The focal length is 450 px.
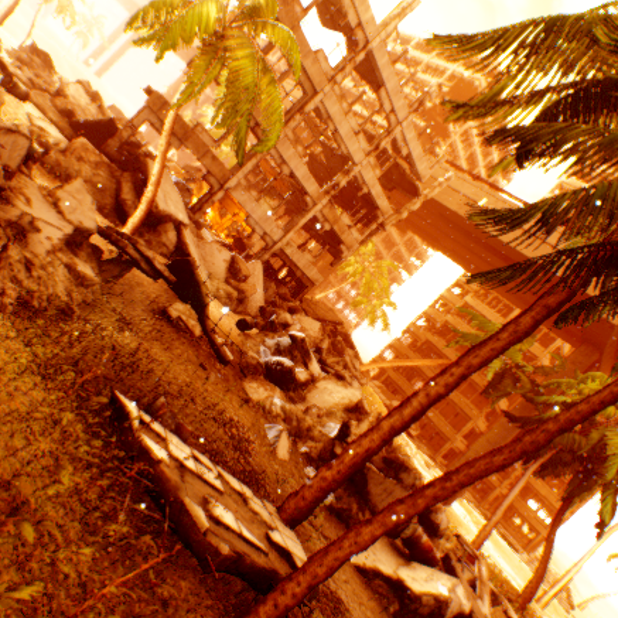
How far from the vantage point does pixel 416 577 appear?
9994 millimetres

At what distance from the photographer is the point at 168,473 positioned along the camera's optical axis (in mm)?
6116

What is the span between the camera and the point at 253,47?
11.4m

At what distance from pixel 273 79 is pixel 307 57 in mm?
7307

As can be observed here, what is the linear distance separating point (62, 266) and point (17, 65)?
16.6 meters

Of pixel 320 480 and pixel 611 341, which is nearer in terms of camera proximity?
pixel 320 480

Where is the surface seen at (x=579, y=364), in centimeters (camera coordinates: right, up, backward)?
(1856, -371, -3190)

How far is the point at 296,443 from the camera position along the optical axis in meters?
12.7

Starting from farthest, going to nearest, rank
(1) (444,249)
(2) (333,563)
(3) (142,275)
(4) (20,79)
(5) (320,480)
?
(1) (444,249), (4) (20,79), (3) (142,275), (5) (320,480), (2) (333,563)

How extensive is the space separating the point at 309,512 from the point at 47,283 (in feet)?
21.0

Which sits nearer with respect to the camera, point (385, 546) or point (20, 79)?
point (385, 546)

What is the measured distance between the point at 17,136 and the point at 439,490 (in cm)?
929

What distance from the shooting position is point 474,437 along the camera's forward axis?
50170 mm

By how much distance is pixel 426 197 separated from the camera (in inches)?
1173

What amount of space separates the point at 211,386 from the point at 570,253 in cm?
821

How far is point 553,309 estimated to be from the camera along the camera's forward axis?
694cm

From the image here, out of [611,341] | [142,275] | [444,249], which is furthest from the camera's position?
[444,249]

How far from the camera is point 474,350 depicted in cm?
735

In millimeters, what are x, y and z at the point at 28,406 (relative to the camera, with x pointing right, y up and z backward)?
(-2982, -1025, -4773)

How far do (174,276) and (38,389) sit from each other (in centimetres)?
867

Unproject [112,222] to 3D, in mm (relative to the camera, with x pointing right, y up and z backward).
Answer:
(-6590, 2916, -14837)

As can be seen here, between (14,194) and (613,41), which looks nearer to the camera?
(613,41)

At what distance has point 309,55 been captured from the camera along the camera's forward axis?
61.7 feet
